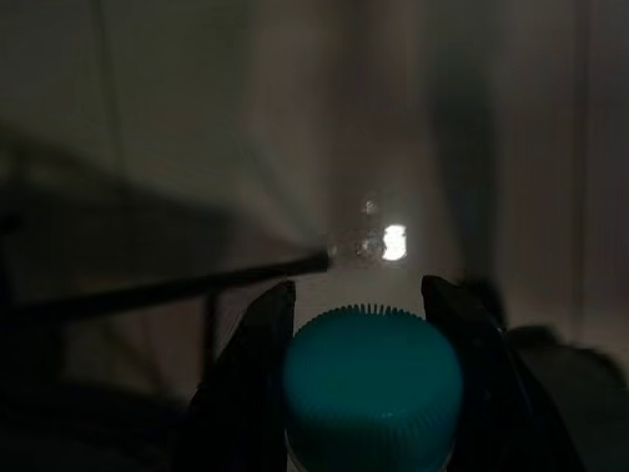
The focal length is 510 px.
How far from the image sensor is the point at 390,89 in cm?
58.6

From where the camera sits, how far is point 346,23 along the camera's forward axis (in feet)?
1.93

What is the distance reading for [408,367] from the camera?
7.2cm

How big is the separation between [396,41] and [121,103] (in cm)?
36.8

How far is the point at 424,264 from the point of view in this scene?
1.953 feet

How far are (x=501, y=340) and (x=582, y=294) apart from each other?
576 mm

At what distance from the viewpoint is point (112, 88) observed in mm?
687

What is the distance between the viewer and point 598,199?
1.851 ft

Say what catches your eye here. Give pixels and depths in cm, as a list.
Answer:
- teal ribbed cap (373, 402): 6.8 cm

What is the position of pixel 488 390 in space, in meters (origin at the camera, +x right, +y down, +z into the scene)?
(0.026, 0.023, 0.073)

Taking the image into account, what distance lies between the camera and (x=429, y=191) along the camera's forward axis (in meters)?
0.59

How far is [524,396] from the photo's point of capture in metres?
0.07

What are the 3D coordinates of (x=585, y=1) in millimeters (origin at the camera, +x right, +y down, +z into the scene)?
(300, -259, 553)

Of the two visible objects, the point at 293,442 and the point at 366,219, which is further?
the point at 366,219

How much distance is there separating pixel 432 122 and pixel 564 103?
149 millimetres

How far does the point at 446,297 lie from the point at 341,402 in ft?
0.10
